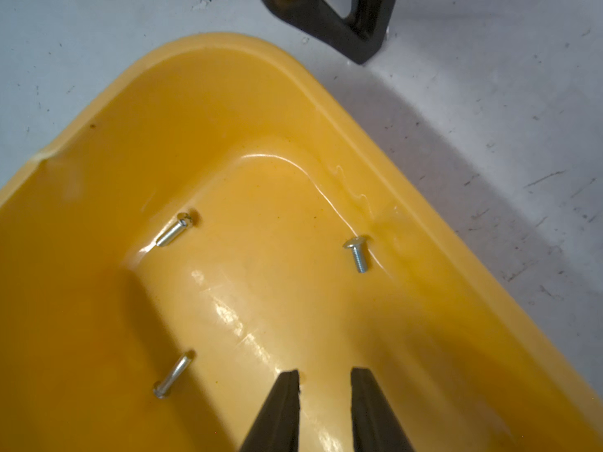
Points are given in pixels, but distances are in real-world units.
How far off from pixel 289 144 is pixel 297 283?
0.070 metres

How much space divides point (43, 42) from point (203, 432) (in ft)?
0.901

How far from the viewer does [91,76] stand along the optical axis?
204mm

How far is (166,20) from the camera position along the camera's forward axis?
19.4cm

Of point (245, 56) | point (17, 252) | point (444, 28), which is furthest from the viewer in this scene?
point (444, 28)

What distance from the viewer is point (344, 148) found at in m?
0.099

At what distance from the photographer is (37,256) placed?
13.3 cm

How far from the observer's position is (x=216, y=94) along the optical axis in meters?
0.128

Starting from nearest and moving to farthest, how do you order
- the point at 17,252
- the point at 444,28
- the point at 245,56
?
the point at 245,56 → the point at 17,252 → the point at 444,28

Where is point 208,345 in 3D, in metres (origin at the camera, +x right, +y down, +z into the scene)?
(-0.051, 0.061, 0.157)

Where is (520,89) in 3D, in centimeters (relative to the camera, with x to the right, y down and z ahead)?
(11.2, -6.5, 13.3)

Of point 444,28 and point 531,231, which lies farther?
point 444,28

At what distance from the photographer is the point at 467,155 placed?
0.136m

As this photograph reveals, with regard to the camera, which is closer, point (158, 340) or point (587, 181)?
point (587, 181)

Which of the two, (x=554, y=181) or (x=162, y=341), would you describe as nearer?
(x=554, y=181)

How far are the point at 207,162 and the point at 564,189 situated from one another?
0.183m

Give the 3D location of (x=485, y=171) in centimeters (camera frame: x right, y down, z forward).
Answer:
(9.3, -2.6, 13.3)

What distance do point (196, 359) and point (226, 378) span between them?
20 millimetres

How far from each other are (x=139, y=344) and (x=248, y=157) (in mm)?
117

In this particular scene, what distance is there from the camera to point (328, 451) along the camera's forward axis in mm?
135

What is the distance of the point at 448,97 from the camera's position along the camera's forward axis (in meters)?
0.142

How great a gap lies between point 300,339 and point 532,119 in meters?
0.157

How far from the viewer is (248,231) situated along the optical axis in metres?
0.158
